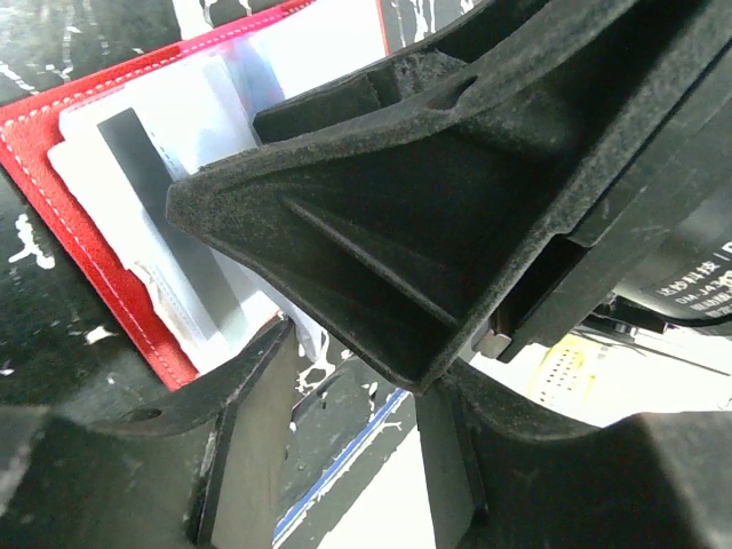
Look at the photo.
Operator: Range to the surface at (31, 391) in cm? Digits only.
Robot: 12.9
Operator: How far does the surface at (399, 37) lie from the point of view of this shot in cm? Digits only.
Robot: 21.7
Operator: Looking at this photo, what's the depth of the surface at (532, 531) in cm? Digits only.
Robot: 5.0
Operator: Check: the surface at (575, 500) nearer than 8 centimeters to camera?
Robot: Yes
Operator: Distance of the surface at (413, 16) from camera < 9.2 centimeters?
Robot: No
